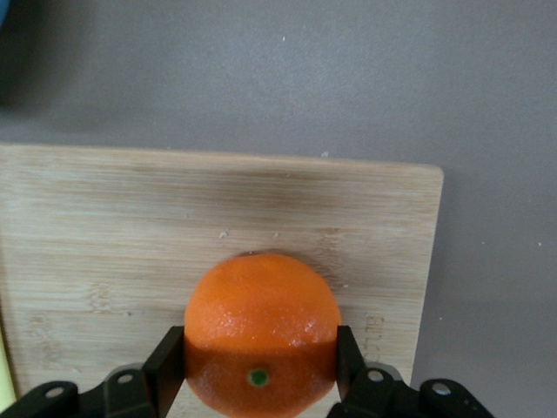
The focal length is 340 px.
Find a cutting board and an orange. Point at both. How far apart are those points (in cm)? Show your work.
Cutting board: at (113, 232), depth ≈ 17.6 cm
Orange: at (264, 315), depth ≈ 13.3 cm
Difference in the image plane ≈ 8.7 cm
Depth difference = 17.6 − 13.3 = 4.3 cm
Total distance = √(difference in the image plane² + depth difference²) = √(8.7² + 4.3²) = 9.7 cm
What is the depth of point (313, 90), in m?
0.17
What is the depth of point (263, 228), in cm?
17.6
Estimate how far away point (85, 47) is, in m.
0.17
